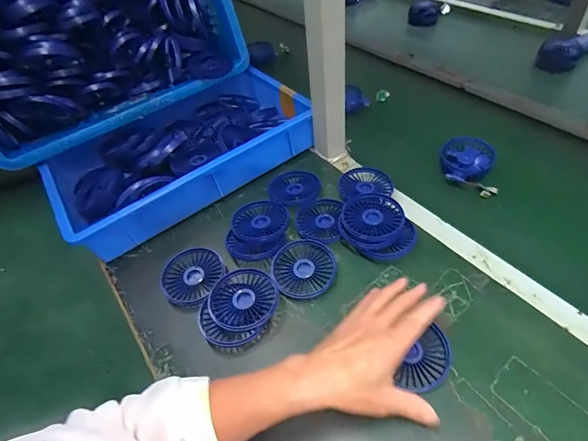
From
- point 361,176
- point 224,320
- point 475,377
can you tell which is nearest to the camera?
point 475,377

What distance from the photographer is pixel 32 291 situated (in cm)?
144.5

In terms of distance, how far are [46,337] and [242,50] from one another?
1.27m

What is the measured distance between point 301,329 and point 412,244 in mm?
188

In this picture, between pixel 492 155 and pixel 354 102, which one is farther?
pixel 354 102

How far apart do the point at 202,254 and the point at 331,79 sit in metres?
0.32

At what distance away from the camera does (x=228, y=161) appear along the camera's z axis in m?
0.58

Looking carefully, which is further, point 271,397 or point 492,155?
point 492,155

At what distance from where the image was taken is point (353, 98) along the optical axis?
746 millimetres

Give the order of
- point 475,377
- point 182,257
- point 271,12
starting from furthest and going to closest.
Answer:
point 271,12, point 182,257, point 475,377

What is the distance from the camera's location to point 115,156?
69.2cm

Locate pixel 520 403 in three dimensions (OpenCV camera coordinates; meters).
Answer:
(0.235, 0.190, 0.363)

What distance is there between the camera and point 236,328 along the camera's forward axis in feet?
1.47

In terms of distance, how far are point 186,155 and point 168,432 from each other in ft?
1.43

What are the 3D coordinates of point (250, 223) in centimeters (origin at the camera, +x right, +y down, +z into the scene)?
(-6.4, 0.4, 55.4)

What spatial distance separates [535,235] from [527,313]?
1.447 feet

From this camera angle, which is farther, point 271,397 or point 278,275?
point 278,275

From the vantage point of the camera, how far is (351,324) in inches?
14.81

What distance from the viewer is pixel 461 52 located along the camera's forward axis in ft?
3.63

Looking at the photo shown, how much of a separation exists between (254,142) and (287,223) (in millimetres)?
142

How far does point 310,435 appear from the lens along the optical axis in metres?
0.38

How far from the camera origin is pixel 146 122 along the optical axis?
711 millimetres

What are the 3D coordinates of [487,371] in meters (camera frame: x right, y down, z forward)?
(0.214, 0.166, 0.389)
